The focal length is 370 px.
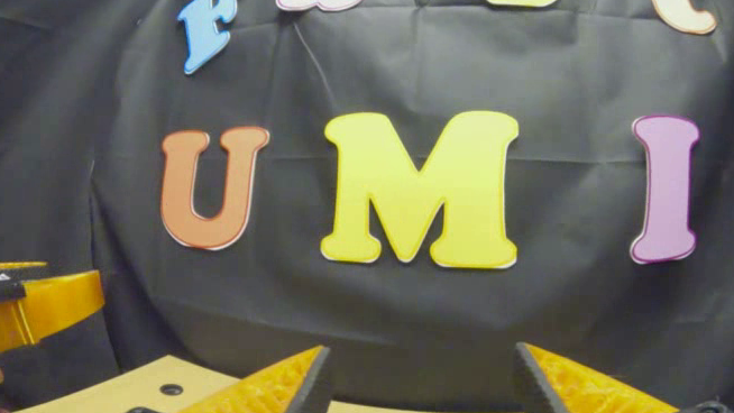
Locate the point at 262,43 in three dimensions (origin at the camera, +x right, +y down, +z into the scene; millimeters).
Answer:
(-238, -393, 685)

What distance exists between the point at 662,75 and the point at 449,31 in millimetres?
450

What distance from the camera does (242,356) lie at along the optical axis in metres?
0.66

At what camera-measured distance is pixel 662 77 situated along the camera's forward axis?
0.49 m

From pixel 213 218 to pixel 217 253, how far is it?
0.08 metres

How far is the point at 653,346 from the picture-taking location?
49.6cm

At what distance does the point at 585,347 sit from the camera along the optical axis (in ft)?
1.76

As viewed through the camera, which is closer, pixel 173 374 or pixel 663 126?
pixel 663 126

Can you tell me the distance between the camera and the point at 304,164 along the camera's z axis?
669 millimetres

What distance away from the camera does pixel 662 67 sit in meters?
0.49

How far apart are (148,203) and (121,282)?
210 mm

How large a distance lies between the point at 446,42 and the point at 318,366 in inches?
26.49

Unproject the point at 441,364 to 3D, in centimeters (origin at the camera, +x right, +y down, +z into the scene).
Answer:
(13.0, 33.5, 60.5)

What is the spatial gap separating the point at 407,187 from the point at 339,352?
383mm

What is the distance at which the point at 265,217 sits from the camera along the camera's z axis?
26.34 inches

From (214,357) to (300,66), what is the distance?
27.59 inches

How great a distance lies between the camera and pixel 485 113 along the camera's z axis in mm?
597

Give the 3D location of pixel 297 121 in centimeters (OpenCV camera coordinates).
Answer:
(-13.7, -18.4, 67.5)

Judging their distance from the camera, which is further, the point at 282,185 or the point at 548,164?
the point at 282,185

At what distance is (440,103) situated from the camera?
2.030 ft

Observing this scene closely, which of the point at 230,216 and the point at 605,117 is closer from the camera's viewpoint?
the point at 605,117
